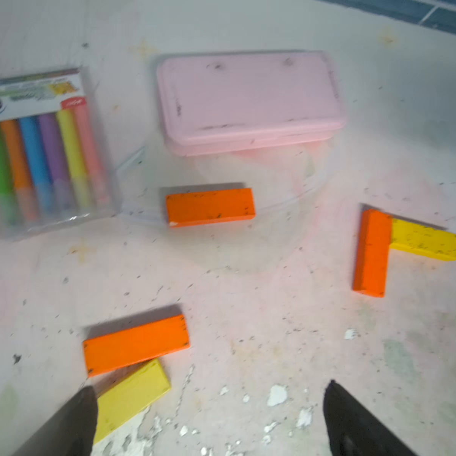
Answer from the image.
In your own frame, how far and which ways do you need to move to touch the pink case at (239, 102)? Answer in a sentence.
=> The move that takes the tool tip to the pink case at (239, 102), in its own frame, is 1.2 in to the right, 3.6 in up and 8.7 in forward.
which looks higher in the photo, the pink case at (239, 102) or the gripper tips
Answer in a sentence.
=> In the photo, the pink case at (239, 102) appears higher than the gripper tips.
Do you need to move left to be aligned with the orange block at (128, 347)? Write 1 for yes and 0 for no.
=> 1
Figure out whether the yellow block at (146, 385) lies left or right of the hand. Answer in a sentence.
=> With respect to the fingers, the yellow block at (146, 385) is located on the left.
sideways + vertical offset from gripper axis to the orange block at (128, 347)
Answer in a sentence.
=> Aligning the claw with the orange block at (128, 347) in the gripper's frame takes 2.8 in to the left and 3.5 in down.
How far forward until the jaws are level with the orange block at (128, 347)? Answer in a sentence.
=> Measured along the approach axis, the fingertips are short of the orange block at (128, 347) by 3.9 in.
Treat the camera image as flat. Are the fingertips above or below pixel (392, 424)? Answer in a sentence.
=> The fingertips appear above pixel (392, 424) in the camera image.
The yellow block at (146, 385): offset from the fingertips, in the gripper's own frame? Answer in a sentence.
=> The TCP reaches the yellow block at (146, 385) after a tool-frame translation of 2.1 in to the left, 4.4 in down and 3.3 in forward.
